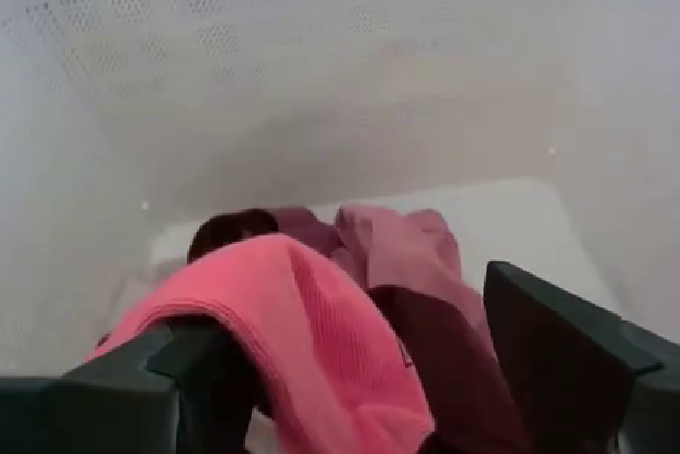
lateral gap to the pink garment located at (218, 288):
Left by 3.0 cm
